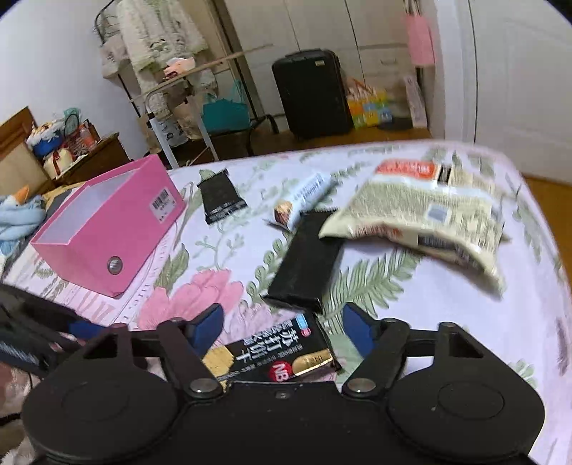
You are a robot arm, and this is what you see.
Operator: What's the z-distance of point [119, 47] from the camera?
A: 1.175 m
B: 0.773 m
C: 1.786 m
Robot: A
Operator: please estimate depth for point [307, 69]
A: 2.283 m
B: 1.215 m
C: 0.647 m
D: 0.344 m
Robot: B
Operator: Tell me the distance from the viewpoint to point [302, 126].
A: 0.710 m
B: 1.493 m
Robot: B
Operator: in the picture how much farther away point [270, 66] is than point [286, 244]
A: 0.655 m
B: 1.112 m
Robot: B
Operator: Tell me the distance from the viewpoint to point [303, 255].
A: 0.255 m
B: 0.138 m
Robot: A
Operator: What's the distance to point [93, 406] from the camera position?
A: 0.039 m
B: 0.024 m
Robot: A
